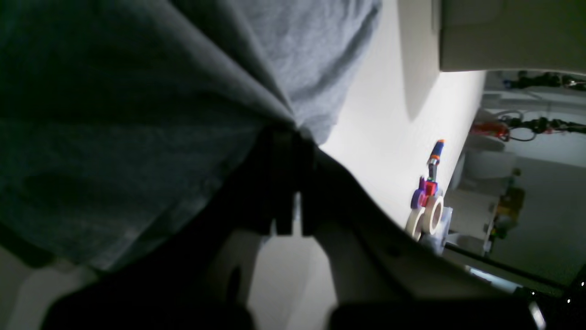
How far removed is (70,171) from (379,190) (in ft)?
1.429

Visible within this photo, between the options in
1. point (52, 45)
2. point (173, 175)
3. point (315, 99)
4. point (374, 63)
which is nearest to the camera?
point (52, 45)

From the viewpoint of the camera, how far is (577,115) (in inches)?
45.62

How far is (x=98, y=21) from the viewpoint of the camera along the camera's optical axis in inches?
4.02

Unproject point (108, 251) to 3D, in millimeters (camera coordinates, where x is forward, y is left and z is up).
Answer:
(125, 93, -43)

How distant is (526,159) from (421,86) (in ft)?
10.712

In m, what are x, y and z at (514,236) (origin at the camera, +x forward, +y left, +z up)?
(3.092, -2.756, -0.882)

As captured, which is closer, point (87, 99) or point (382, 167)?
point (87, 99)

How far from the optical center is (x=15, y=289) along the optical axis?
0.373ft

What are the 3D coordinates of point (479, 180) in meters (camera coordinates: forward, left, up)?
(3.112, -2.318, -0.192)

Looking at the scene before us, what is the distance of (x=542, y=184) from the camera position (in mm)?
2772

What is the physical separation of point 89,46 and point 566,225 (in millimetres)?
4181

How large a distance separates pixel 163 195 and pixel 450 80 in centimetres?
82.0

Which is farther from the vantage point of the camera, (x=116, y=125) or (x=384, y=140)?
(x=384, y=140)

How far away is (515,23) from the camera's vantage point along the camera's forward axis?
17.58 inches

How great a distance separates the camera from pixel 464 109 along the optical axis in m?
1.046

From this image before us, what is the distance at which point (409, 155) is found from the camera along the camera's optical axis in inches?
21.93

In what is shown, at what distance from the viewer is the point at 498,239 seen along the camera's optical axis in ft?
10.492

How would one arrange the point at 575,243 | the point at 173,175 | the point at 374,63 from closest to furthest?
1. the point at 173,175
2. the point at 374,63
3. the point at 575,243

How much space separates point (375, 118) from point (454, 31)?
31.2 centimetres

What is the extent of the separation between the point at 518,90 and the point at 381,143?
1339 mm

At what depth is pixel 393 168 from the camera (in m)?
0.492

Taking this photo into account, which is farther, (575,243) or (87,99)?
(575,243)
